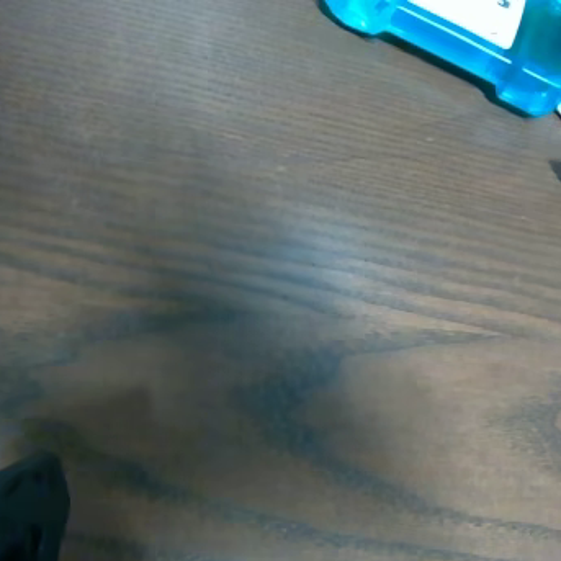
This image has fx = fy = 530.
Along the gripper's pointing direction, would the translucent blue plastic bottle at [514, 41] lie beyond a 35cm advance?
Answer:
Nope.
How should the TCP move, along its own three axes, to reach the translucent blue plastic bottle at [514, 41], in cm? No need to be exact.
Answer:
10 to the right, 7 up, 21 forward
